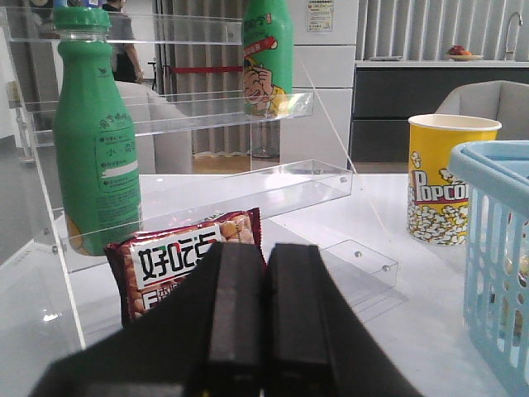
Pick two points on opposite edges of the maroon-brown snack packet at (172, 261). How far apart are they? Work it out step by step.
Actual size ≈ 13.8 cm
Edges: (117, 284), (260, 225)
Size in pixels = sqrt((260 - 117)^2 + (284 - 225)^2) = 155 px
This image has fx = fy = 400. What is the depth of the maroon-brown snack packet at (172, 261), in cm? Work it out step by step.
Depth = focal length * actual size / size in pixels = 400 * 13.8 / 155 = 35.6 cm
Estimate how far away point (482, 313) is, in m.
0.378
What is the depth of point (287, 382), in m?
0.068
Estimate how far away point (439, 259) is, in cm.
56.5
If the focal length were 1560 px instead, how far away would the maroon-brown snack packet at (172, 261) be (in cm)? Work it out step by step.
Depth = focal length * actual size / size in pixels = 1560 * 13.8 / 155 = 138.9 cm
